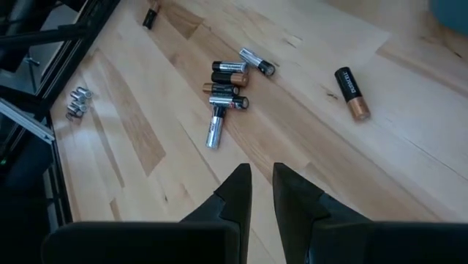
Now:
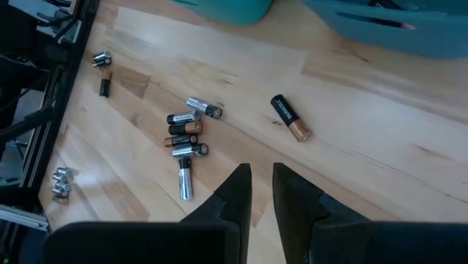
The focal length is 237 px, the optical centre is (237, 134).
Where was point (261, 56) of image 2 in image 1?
[335, 25]
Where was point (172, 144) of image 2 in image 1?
[211, 90]
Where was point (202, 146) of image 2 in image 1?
[244, 99]
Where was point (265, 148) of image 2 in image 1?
[312, 118]
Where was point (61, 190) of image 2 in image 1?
[76, 109]
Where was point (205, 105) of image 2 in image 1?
[259, 60]
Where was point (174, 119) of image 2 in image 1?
[220, 66]
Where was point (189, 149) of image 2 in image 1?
[229, 100]
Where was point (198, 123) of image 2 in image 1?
[245, 76]
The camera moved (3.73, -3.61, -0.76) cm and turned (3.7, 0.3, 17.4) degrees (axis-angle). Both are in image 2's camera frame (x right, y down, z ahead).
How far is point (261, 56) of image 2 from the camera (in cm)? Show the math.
Match in image 1: (335, 25)
Lens distortion: small
With the camera's turn undone = (335, 25) rotated by (-3.7, -0.3, -17.4) degrees = (297, 20)
Shift in x = 297 - 261 = 36 px
Pixels from centre = 297 - 237 = 60 px
Depth = (focal length * move right - pixels from centre * move ahead) / shift = (237 * 3.73 - 60 * (-0.76)) / 36 = (884.01 - (-45.6)) / 36 = 929.61 / 36 = 25.8 cm
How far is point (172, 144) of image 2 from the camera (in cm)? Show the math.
Match in image 1: (211, 90)
Lens distortion: small
With the camera's turn undone = (211, 90) rotated by (-3.7, -0.3, -17.4) degrees = (200, 115)
Shift in y = 115 - 144 = -29 px
Pixels from centre = 115 - 134 = -19 px
Depth = (focal length * move down - pixels from centre * move ahead) / shift = (237 * (-3.61) - (-19) * (-0.76)) / (-29) = (-855.57 - 14.44) / (-29) = -870.01 / (-29) = 30.0 cm
